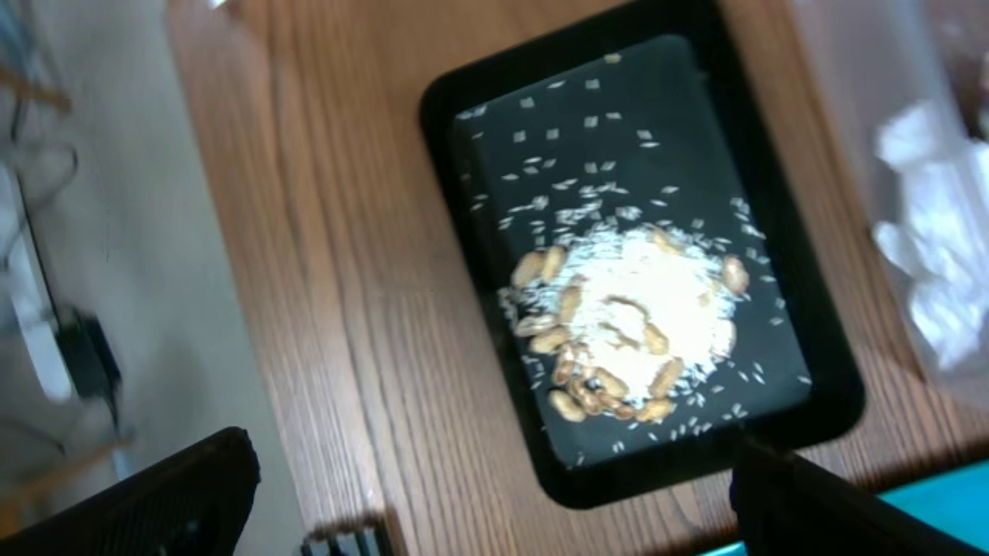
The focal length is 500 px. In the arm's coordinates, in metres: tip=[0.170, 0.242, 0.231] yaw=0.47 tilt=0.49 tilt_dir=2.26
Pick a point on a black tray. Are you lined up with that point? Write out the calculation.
Black tray: pixel (677, 90)
Going straight down, the gripper lands at: (534, 341)
Gap right in the image ≈ 0.090 m
Gap up in the image ≈ 0.162 m
Image right, in the arm's axes = (cos(yaw), sin(yaw)) = (cos(0.47), sin(0.47)) = (0.892, 0.453)
Image up, in the arm's axes = (-sin(yaw), cos(yaw)) = (-0.453, 0.892)
Move = gap right × image right + gap up × image up = 0.090 × (0.892, 0.453) + 0.162 × (-0.453, 0.892) = (0.007, 0.185) m
Goal = tip + move = (0.170, 0.242) + (0.007, 0.185) = (0.177, 0.427) m
Length of the move = √(0.007² + 0.185²) = 0.185 m
Lined up (within 0.02 m)? 0.185 ≥ 0.02, so no
